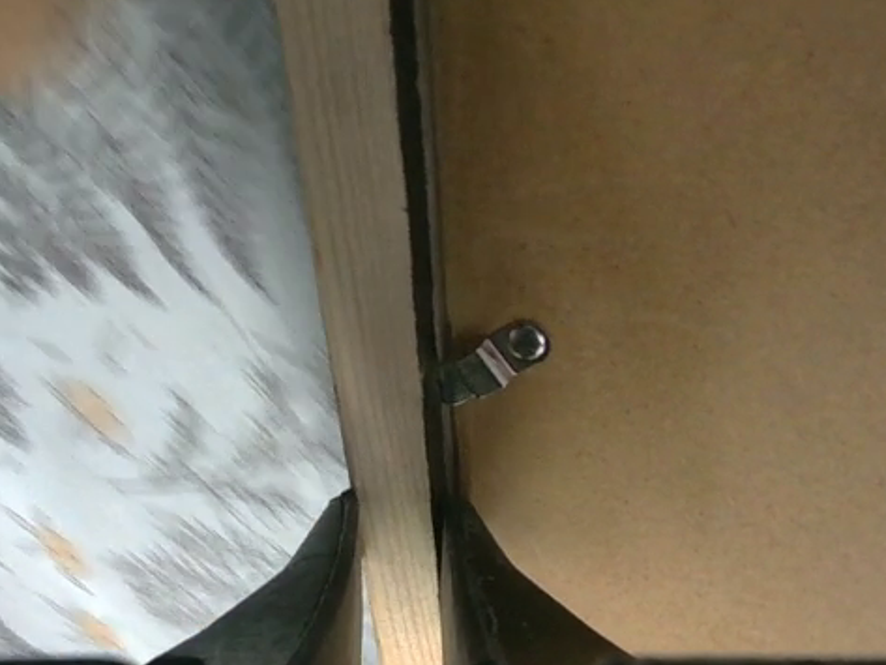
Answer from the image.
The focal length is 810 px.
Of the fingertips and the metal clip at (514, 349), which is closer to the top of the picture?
The metal clip at (514, 349)
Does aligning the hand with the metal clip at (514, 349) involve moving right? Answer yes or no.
Yes
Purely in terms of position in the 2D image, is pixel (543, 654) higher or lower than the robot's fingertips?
Lower
